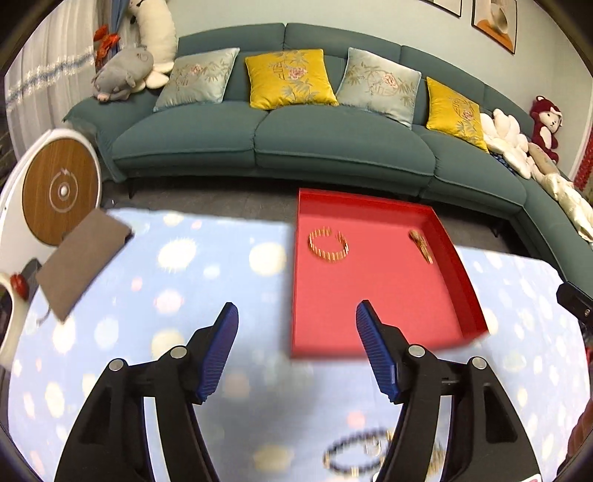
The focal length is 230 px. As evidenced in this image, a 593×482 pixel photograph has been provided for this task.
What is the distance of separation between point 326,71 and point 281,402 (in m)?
1.356

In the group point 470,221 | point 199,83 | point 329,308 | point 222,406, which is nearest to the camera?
point 222,406

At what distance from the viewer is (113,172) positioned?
80.8 centimetres

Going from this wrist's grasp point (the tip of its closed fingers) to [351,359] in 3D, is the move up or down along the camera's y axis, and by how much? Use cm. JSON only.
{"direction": "down", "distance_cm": 8.0}

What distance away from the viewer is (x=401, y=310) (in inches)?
10.68

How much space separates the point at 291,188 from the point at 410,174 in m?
0.581

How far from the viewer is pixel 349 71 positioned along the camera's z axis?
0.916 m

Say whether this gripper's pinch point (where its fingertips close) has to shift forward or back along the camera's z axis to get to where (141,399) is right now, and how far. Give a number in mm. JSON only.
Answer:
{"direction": "back", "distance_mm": 75}

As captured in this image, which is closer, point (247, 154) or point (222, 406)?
point (222, 406)

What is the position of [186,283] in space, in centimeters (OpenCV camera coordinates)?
(-14.6, 4.4, 27.5)

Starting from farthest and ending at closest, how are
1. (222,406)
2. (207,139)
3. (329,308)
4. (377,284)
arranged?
(207,139) → (377,284) → (329,308) → (222,406)

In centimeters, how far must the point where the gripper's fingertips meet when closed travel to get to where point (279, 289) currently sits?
15.4

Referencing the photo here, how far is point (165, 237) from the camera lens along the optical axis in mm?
326

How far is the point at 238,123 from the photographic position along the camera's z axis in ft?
2.478

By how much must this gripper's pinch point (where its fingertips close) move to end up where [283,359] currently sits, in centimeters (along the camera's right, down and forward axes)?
(-1.5, 8.1, 9.2)

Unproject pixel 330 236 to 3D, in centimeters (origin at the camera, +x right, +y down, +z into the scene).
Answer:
(5.0, -1.9, 34.9)

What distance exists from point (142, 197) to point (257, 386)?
1215mm

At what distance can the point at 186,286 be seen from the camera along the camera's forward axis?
0.889 ft

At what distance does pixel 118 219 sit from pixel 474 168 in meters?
1.225

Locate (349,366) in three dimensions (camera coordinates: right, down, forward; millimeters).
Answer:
(55, 127, 220)

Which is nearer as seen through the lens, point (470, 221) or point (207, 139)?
point (207, 139)

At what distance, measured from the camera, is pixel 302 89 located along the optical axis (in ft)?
2.899

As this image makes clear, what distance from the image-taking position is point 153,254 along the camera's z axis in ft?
0.982

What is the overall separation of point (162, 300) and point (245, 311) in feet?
0.367

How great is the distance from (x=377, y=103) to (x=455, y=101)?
52.3cm

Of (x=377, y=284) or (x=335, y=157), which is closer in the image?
(x=377, y=284)

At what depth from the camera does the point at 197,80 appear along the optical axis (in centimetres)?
84.0
